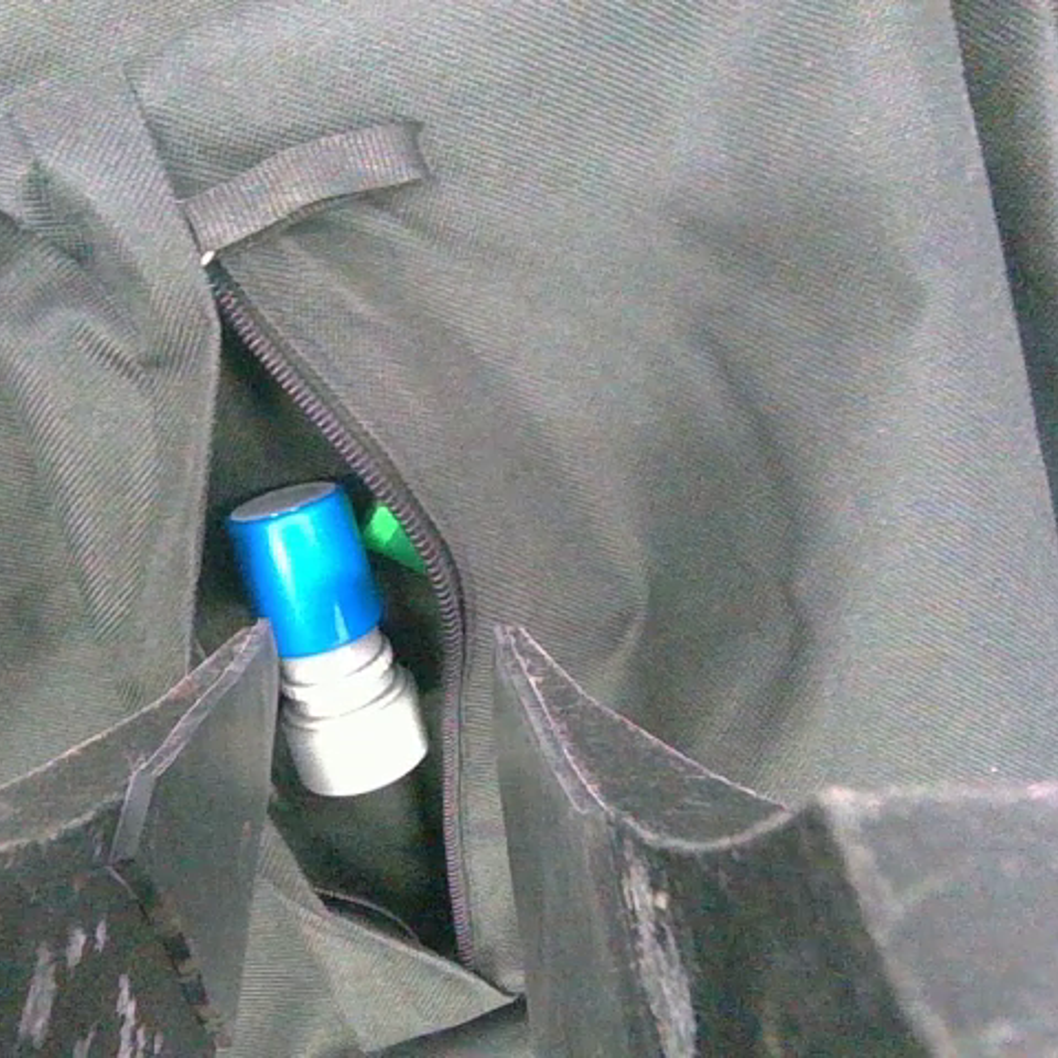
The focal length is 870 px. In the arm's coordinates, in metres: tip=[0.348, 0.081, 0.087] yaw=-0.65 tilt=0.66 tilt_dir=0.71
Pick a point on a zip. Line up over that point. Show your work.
Zip: at (369, 463)
Going straight down, the gripper lands at: (369, 608)
Error right in the picture: about 0.001 m
Error up in the picture: about 0.030 m
Picture right, in the arm's axes = (cos(yaw), sin(yaw)) = (cos(-0.65), sin(-0.65)) = (0.796, -0.605)
Picture up, in the arm's axes = (-sin(yaw), cos(yaw)) = (0.605, 0.796)
Move = error right * picture right + error up * picture up = 0.001 * (0.796, -0.605) + 0.030 * (0.605, 0.796) = (0.019, 0.023) m
New position = tip + move = (0.348, 0.081) + (0.019, 0.023) = (0.367, 0.104) m
Distance to move = sqrt(0.019^2 + 0.023^2) = 0.030 m
Lined up before moving (within 0.02 m)? 0.030 >= 0.02, so no
